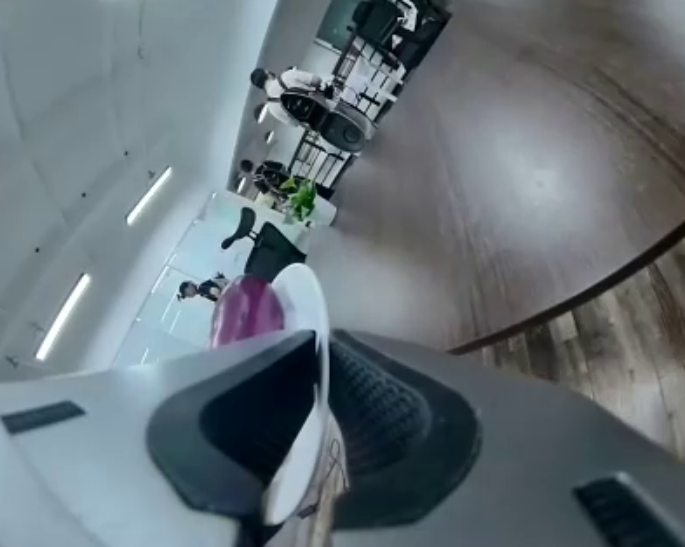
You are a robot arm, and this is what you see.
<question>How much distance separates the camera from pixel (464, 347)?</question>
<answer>approx. 25.5 cm</answer>
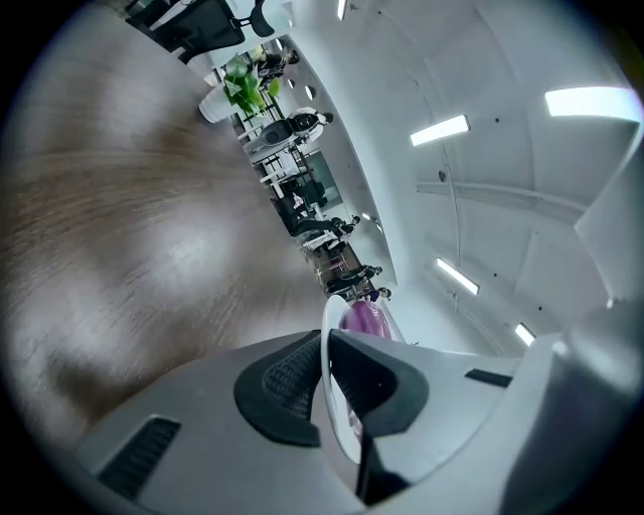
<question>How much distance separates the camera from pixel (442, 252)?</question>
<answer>approx. 338.7 cm</answer>
